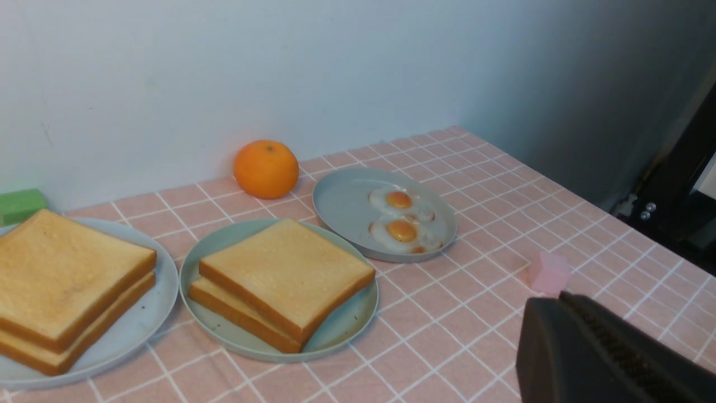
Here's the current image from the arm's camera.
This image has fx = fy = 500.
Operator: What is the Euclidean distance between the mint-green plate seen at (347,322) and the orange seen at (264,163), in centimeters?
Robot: Approx. 23.4 centimetres
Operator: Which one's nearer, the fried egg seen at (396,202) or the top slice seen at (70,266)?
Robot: The top slice
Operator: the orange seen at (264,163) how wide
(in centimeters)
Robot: Approx. 8.3 centimetres
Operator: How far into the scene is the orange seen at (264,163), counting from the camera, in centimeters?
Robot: Approx. 63.8 centimetres
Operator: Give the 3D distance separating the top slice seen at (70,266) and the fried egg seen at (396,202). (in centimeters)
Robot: Approx. 43.1 centimetres
